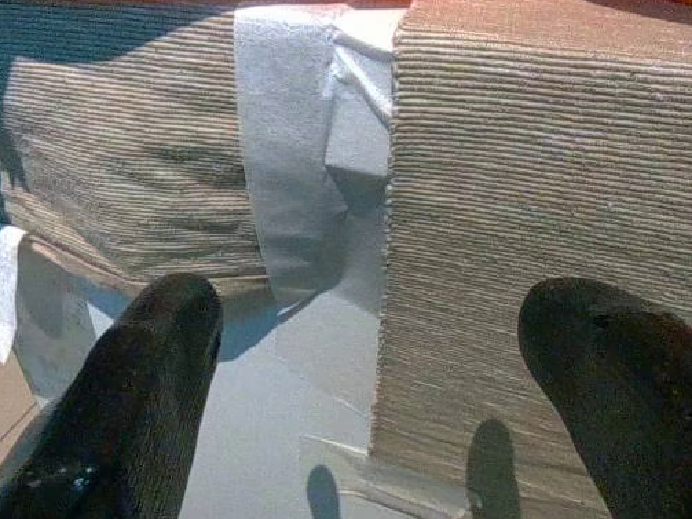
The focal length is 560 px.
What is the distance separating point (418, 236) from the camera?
136mm

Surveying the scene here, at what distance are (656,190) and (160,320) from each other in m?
0.10

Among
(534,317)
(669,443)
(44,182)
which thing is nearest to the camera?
(669,443)

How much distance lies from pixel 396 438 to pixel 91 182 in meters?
0.13

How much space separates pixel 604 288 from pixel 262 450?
0.20m

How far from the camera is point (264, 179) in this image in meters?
0.14

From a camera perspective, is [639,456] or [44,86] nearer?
[639,456]

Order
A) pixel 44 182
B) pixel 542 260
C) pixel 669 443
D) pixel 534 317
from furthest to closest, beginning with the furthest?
pixel 44 182 > pixel 542 260 > pixel 534 317 > pixel 669 443

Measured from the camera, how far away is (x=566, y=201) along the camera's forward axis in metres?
0.12

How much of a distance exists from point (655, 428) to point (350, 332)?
12.4 cm

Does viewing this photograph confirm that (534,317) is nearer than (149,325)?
No

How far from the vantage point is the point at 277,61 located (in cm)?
12.2

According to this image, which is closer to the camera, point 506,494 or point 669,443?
point 669,443

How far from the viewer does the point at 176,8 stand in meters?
0.12

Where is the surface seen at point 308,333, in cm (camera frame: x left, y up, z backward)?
(1.4, -2.6, -19.6)

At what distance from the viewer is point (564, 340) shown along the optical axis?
91 mm

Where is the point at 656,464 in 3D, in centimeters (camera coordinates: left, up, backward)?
(-3.8, -2.5, -7.0)

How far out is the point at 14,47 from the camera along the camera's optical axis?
0.466 ft

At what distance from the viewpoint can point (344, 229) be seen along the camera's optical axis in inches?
6.07

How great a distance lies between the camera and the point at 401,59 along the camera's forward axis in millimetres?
114

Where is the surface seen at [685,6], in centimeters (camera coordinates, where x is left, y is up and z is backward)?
(-8.4, 6.3, -14.0)
